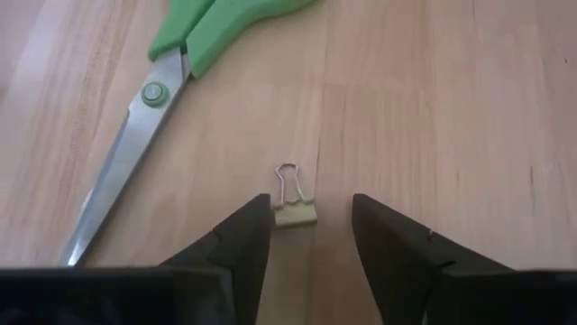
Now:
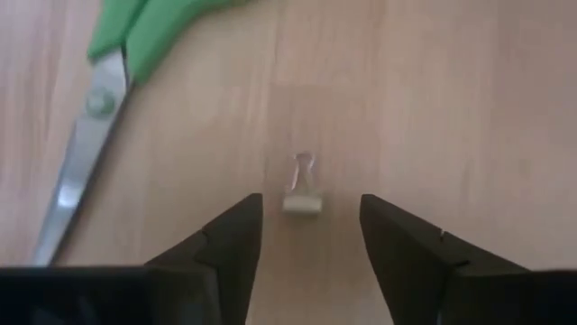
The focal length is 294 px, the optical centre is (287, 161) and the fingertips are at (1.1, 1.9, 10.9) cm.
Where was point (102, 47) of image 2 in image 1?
[163, 45]
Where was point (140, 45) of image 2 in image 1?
[199, 41]
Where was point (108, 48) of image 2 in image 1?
[169, 46]
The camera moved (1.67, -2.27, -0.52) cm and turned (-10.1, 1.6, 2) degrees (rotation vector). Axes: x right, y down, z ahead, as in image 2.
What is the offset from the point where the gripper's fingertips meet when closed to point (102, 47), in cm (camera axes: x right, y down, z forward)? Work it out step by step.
Same point in image 1: (163, 45)
Lens distortion: small
With the camera's turn undone = (163, 45) rotated by (10.1, -1.6, -2) degrees = (136, -17)
Shift in y = -17 - 47 = -64 px
Pixels from centre = -17 - 161 = -178 px
Depth = (focal length * move down - pixels from centre * move ahead) / shift = (294 * (-2.27) - (-178) * (-0.52)) / (-64) = (-667.38 - 92.56) / (-64) = -759.94 / (-64) = 11.9 cm
Right of the camera = (x - centre x) * depth / focal length = (102 - 287) * 11.9 / 294 = -7.5 cm
Down from the camera = (y - centre y) * depth / focal length = (47 - 161) * 11.9 / 294 = -4.6 cm
Offset = (right, down, depth) - fingertips = (-7.5, -4.6, 11.9) - (1.1, 1.9, 10.9) = (-8.6, -6.5, 1.0) cm
Between the fingers? no
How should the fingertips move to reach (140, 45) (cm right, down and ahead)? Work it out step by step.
Same point in image 1: (199, 41)
Lens distortion: small
With the camera's turn undone = (199, 41) rotated by (10.1, -1.6, -2) degrees = (176, -23)
Shift in y = -23 - 45 = -68 px
Pixels from centre = -23 - 161 = -184 px
Depth = (focal length * move down - pixels from centre * move ahead) / shift = (294 * (-2.27) - (-184) * (-0.52)) / (-68) = (-667.38 - 95.68) / (-68) = -763.06 / (-68) = 11.2 cm
Right of the camera = (x - centre x) * depth / focal length = (140 - 287) * 11.2 / 294 = -5.6 cm
Down from the camera = (y - centre y) * depth / focal length = (45 - 161) * 11.2 / 294 = -4.4 cm
Offset = (right, down, depth) - fingertips = (-5.6, -4.4, 11.2) - (1.1, 1.9, 10.9) = (-6.7, -6.3, 0.3) cm
Between the fingers? no
